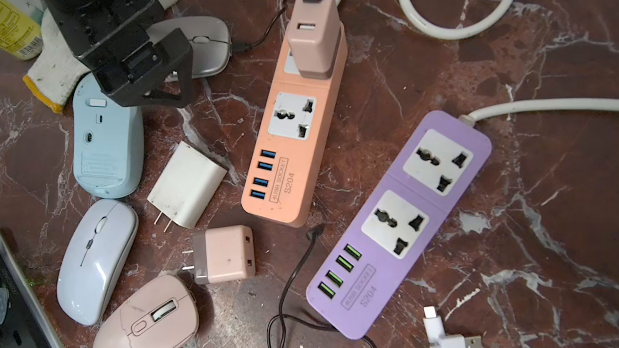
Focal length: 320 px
(1) How long is the purple power strip at (x=402, y=215), measured along its longest visible side? I need it in cm.
Solution: 15.8 cm
